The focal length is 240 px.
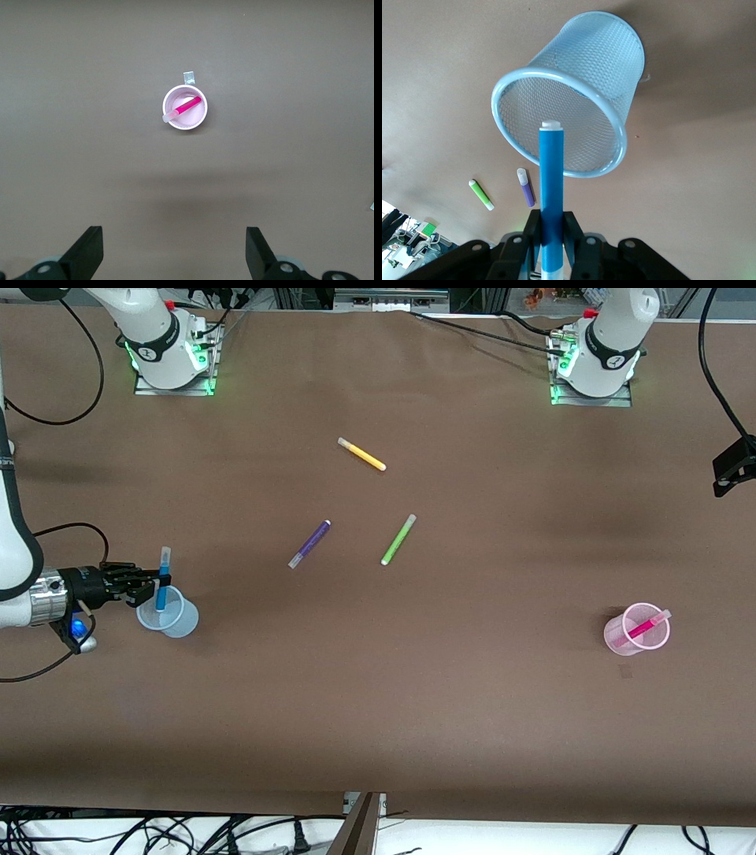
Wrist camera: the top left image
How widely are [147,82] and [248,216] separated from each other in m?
0.410

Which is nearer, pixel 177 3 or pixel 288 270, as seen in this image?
pixel 288 270

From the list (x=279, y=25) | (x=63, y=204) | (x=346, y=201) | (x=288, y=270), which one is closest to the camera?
(x=288, y=270)

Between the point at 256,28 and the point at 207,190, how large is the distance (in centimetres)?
39.6

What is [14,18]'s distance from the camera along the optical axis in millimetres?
575

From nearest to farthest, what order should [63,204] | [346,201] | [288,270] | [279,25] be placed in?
[288,270], [279,25], [346,201], [63,204]

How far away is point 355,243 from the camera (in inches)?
23.28

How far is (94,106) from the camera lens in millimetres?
590

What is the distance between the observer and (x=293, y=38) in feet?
1.777

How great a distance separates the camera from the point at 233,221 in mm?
605

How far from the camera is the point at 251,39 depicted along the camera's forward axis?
0.548m

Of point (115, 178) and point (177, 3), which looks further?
point (115, 178)

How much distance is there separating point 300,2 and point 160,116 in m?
0.406

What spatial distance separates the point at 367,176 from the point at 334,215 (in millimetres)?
120

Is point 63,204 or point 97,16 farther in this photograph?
point 63,204

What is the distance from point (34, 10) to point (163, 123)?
0.400m

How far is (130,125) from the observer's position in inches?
23.26

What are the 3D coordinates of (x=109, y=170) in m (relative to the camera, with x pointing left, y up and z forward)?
(0.193, -0.075, 0.608)

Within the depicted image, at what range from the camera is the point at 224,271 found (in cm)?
62.3

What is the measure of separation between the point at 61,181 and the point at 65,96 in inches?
8.48

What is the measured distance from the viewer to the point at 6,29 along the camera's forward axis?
0.580 m

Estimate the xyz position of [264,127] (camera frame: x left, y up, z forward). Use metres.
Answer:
(-0.183, 0.030, 0.572)

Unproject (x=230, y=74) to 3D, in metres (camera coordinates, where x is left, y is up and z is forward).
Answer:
(-0.101, 0.151, 0.561)
